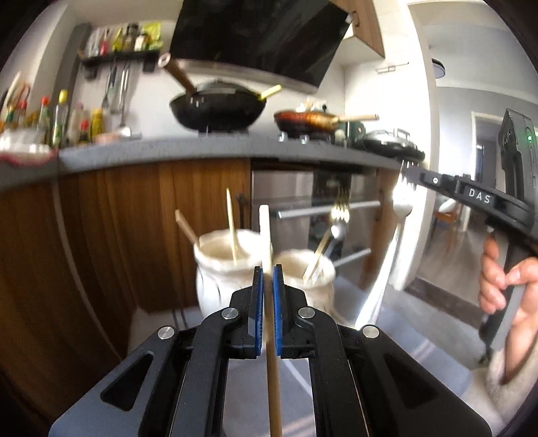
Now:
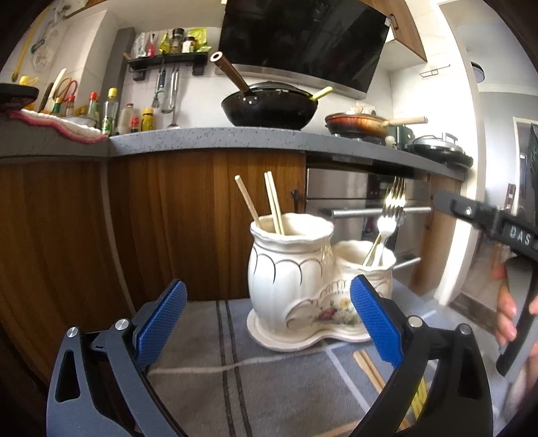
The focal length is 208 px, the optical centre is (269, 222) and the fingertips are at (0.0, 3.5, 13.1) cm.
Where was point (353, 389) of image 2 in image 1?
[307, 387]
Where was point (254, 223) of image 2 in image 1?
[196, 246]
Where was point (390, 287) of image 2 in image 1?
[330, 296]
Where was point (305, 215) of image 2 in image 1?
[245, 232]
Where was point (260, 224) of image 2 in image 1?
[202, 249]
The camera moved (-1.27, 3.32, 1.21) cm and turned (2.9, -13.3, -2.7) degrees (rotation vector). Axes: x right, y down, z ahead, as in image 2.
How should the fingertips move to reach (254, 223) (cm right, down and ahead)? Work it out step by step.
Match in image 1: (196, 246)
Lens distortion: small
Without the rotation = (196, 246) rotated by (-2.9, 13.3, 2.7) degrees = (245, 253)
Disparity in y = 253 − 223 = 30 px
Pixels from centre = 253 − 222 = 31 px
Depth = (focal length × move down − pixels from centre × move ahead) ÷ disparity = (208 × 3.32 − 31 × 1.21) ÷ 30 = (690.56 − 37.51) ÷ 30 = 653.05 ÷ 30 = 21.8 cm
Right of the camera = (x − centre x) × depth ÷ focal length = (254 − 269) × 21.8 ÷ 208 = -1.6 cm
Down from the camera = (y − centre y) × depth ÷ focal length = (223 − 222) × 21.8 ÷ 208 = 0.1 cm
Offset = (right, down, depth) − fingertips = (-1.6, 0.1, 21.8) − (0.0, 3.5, 13.1) = (-1.6, -3.4, 8.7) cm
Between the fingers? no
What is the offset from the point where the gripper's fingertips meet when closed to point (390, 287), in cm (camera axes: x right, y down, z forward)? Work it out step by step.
Match in image 1: (330, 296)
Lens distortion: too large to triangulate
Depth by eye ≈ 19.7 cm
Right of the camera ≈ 13.6 cm
Down from the camera ≈ 7.3 cm
Offset = (right, down, depth) − fingertips = (13.6, 7.3, 19.7) − (0.0, 3.5, 13.1) = (13.6, 3.8, 6.6) cm
Between the fingers? no
